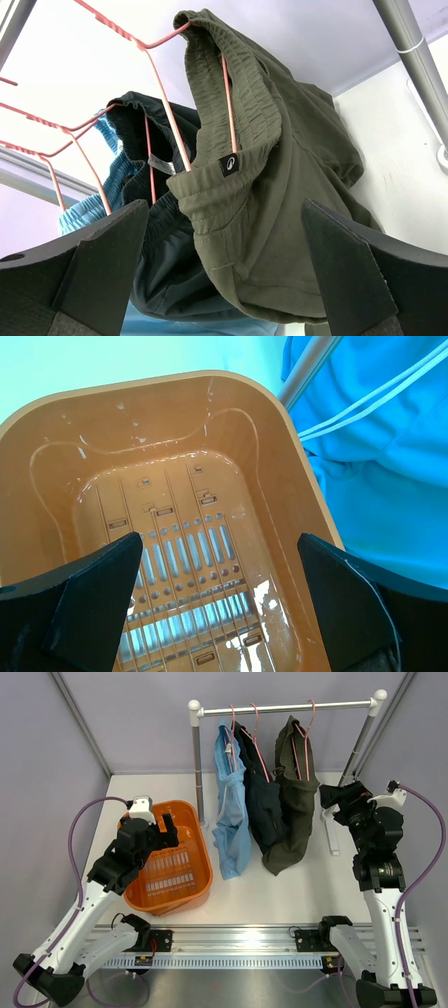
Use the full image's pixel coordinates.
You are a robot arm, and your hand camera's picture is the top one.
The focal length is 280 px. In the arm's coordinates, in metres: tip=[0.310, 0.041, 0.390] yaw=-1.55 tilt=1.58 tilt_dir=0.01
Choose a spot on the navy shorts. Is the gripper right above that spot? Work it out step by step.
Navy shorts: at (168, 266)
Spot straight below the gripper: (416, 321)
Gap right in the picture ≈ -0.145 m
Gap up in the picture ≈ 0.027 m
Picture right, in the arm's axes = (cos(yaw), sin(yaw)) = (cos(-1.55), sin(-1.55)) = (0.021, -1.000)
Picture up, in the arm's axes = (-sin(yaw), cos(yaw)) = (1.000, 0.021)
Move = gap right × picture right + gap up × picture up = -0.145 × (0.021, -1.000) + 0.027 × (1.000, 0.021) = (0.024, 0.146) m
Goal = tip + move = (0.310, 0.041) + (0.024, 0.146) = (0.334, 0.187) m
Distance to move = √(0.024² + 0.146²) = 0.148 m
Lined up (within 0.02 m)? 0.148 ≥ 0.02, so no
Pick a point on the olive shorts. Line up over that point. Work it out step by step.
Olive shorts: at (279, 181)
Spot straight below the gripper: (416, 321)
Gap right in the picture ≈ -0.012 m
Gap up in the picture ≈ 0.077 m
Picture right, in the arm's axes = (cos(yaw), sin(yaw)) = (cos(-1.55), sin(-1.55)) = (0.021, -1.000)
Picture up, in the arm's axes = (-sin(yaw), cos(yaw)) = (1.000, 0.021)
Move = gap right × picture right + gap up × picture up = -0.012 × (0.021, -1.000) + 0.077 × (1.000, 0.021) = (0.077, 0.014) m
Goal = tip + move = (0.310, 0.041) + (0.077, 0.014) = (0.387, 0.055) m
Distance to move = √(0.077² + 0.014²) = 0.078 m
Lined up before the move (within 0.02 m)? 0.078 ≥ 0.02, so no
